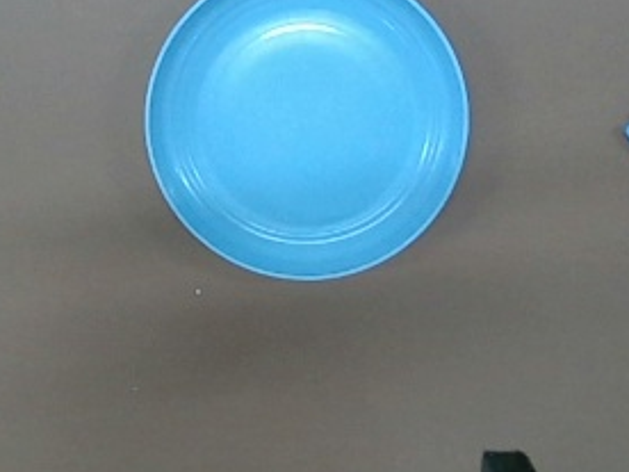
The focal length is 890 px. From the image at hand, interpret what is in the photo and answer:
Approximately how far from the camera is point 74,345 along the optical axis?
23.30 inches

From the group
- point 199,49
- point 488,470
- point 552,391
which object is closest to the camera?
point 488,470

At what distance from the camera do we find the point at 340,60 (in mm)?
543

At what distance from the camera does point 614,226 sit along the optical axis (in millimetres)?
586

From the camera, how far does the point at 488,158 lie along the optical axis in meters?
0.570

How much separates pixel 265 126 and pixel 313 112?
31 millimetres

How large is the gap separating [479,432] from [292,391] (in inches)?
5.12

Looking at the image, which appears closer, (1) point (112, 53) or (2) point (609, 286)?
(1) point (112, 53)

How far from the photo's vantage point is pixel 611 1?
547mm

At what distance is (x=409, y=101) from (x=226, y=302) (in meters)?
0.177

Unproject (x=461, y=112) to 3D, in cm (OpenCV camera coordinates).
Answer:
(8.9, -7.5, 53.4)

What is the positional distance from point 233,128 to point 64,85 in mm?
110

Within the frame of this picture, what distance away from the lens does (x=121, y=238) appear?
1.882 feet

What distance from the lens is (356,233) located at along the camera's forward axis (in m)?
0.566

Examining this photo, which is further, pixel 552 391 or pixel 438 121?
pixel 552 391

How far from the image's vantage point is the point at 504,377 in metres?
0.610

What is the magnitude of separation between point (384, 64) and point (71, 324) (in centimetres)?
26.6

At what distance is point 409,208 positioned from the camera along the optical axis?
561 mm

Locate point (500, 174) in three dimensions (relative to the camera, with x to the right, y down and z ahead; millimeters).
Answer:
(119, -41, 573)

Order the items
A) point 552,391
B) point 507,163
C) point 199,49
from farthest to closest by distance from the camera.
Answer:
point 552,391 → point 507,163 → point 199,49

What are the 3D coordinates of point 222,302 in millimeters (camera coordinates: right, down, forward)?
(-61, 42, 588)

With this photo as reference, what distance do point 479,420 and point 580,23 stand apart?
0.890 ft
